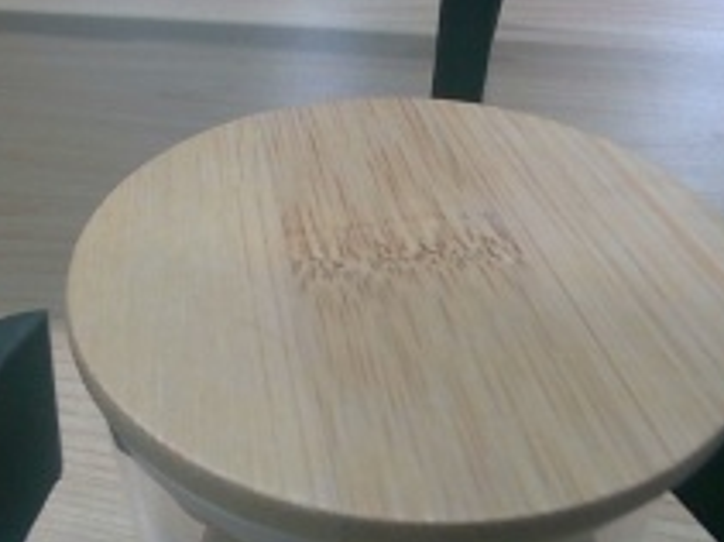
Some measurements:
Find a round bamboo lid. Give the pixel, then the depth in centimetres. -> (416, 307), 7.3 cm
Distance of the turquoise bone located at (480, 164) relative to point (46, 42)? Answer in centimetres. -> Not visible.
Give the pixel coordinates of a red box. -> No red box in this image.
